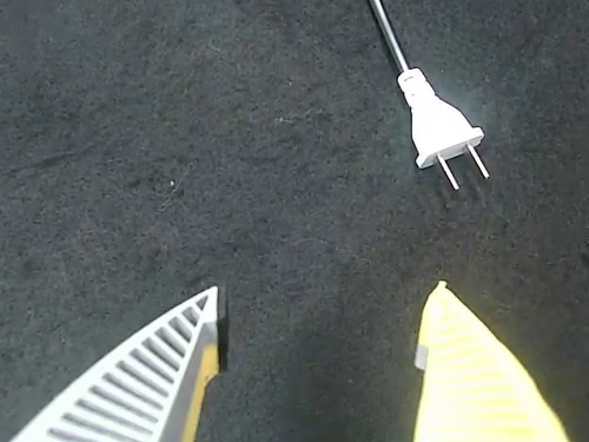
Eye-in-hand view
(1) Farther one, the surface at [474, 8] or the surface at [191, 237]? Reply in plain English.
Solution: Looks like the surface at [474, 8].
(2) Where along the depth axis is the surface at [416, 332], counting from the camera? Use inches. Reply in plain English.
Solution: Close to 7.5 in.
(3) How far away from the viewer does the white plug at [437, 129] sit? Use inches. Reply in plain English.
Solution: Looks like 8.1 in.
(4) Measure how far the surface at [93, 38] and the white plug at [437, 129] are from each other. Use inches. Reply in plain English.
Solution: I'd say 5.5 in.
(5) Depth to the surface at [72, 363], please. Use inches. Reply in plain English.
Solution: Estimated at 6.8 in.
